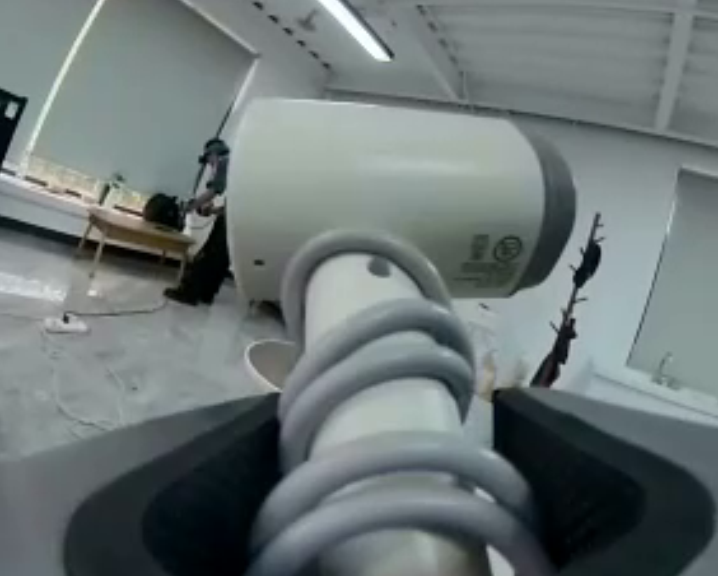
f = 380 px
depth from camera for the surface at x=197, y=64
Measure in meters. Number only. 3.349
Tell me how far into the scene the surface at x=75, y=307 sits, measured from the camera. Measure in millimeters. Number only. 2159
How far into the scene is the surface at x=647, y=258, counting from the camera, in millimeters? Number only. 2629
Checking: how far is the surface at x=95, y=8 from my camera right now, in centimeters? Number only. 244.8
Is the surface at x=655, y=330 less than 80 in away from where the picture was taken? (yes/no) no
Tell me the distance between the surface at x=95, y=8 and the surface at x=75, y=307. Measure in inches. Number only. 100.7
